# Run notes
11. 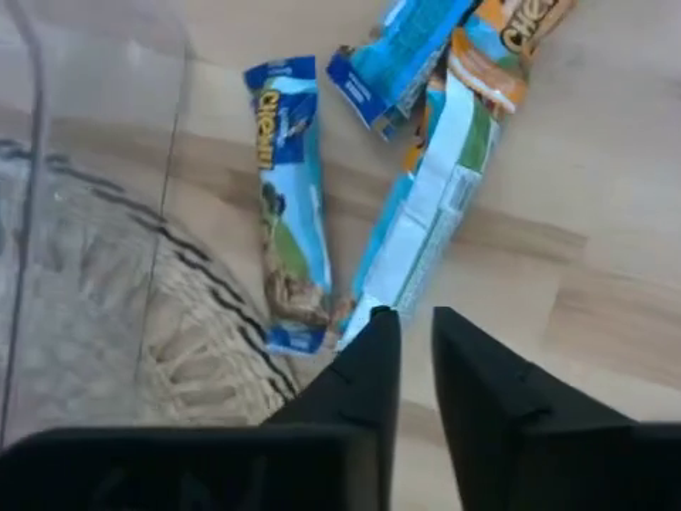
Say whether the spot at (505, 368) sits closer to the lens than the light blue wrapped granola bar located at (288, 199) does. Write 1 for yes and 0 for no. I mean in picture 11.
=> 1
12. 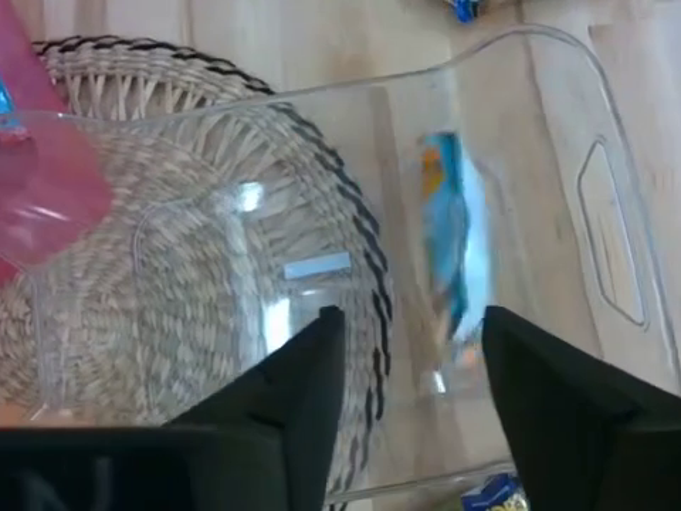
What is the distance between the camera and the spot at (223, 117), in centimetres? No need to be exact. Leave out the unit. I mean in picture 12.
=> 29
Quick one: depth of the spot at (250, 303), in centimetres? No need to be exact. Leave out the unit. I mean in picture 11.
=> 23
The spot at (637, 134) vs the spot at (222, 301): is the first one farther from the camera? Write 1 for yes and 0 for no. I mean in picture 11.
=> 0
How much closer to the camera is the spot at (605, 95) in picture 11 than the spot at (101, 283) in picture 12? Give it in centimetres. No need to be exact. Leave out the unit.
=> 11
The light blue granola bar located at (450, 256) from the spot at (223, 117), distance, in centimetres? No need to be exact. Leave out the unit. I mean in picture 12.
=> 16
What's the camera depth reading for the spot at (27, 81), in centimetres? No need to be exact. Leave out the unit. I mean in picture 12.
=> 27
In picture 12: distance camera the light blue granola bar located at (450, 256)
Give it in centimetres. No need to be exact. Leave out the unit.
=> 27
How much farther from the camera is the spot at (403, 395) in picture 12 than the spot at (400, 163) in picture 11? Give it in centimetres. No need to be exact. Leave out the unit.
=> 5
